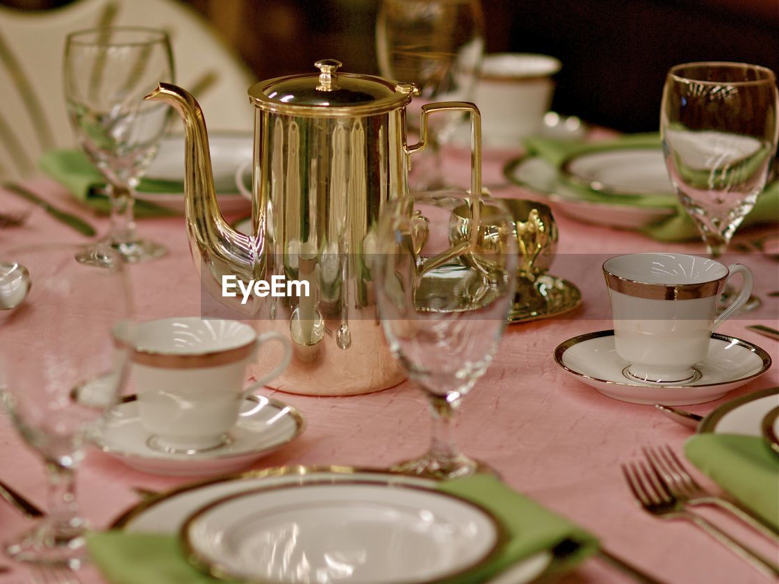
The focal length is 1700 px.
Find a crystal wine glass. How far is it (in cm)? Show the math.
Position in the image: (54, 370)
Edge pixels: (54, 244), (54, 562)
Span in pixels = 562 - 244 = 318 px
True span: about 18.9 cm
Distance = focal length * true span / span in pixels = 1700 * 18.9 / 318 = 101.0 cm
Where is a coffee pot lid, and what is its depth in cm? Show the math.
Position in the image: (330, 93)
Edge pixels: (248, 93), (415, 91)
Span in pixels = sqrt((415 - 248)^2 + (93 - 91)^2) = 167 px
True span: about 11.8 cm
Distance = focal length * true span / span in pixels = 1700 * 11.8 / 167 = 120.1 cm
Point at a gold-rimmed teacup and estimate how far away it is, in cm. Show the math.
Position in the image: (194, 377)
Edge pixels: (140, 413), (277, 333)
Span in pixels = sqrt((277 - 140)^2 + (413 - 333)^2) = 159 px
True span: about 10.3 cm
Distance = focal length * true span / span in pixels = 1700 * 10.3 / 159 = 110.1 cm
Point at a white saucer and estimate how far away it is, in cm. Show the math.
Position in the image: (228, 457)
Edge pixels: (99, 447), (305, 427)
Span in pixels = sqrt((305 - 99)^2 + (447 - 427)^2) = 207 px
True span: about 13.7 cm
Distance = focal length * true span / span in pixels = 1700 * 13.7 / 207 = 112.5 cm
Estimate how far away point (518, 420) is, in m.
1.206
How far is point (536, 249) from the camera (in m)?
1.436
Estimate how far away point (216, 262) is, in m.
1.267
